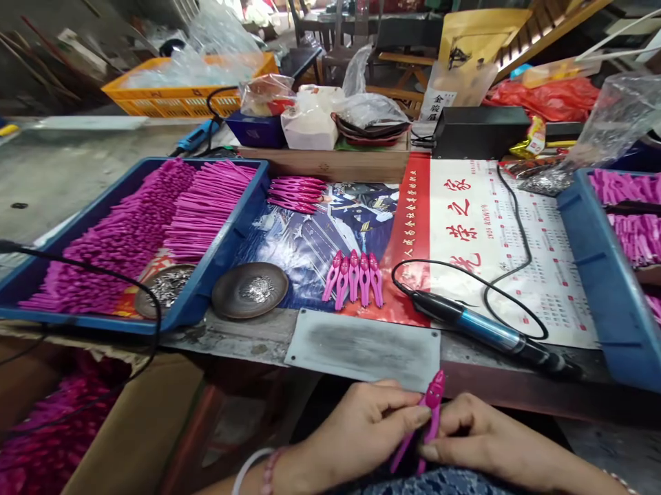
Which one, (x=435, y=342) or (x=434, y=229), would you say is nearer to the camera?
(x=435, y=342)

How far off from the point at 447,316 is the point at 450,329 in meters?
0.030

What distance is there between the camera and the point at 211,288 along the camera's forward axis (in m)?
0.360

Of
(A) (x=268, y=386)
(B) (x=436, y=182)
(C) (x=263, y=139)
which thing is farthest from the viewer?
(A) (x=268, y=386)

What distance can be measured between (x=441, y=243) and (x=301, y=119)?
0.368m

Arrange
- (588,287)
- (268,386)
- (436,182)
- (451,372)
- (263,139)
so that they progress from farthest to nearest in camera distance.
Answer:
(268,386) > (436,182) > (263,139) > (588,287) > (451,372)

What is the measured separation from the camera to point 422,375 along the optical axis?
0.855ft

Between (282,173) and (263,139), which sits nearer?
(263,139)

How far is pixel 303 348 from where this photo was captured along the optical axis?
0.986 ft

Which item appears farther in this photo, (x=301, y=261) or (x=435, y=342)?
(x=301, y=261)

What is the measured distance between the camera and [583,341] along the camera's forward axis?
268mm

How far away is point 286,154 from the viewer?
0.441 m

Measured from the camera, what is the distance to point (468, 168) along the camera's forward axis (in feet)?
1.567

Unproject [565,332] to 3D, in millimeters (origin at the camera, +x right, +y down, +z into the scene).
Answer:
(326, 155, 276)

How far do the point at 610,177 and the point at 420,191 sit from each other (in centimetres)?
29.5

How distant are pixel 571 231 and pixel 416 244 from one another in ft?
0.873

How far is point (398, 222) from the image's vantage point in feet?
1.353

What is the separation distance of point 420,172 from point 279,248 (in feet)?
1.273

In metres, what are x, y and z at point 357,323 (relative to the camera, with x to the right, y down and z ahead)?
(0.040, 0.146, 0.311)

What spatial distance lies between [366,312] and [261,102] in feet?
1.563

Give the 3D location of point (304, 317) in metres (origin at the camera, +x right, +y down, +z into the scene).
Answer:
(-0.037, 0.137, 0.325)

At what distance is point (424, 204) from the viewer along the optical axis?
432mm

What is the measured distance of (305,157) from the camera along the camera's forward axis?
436 mm
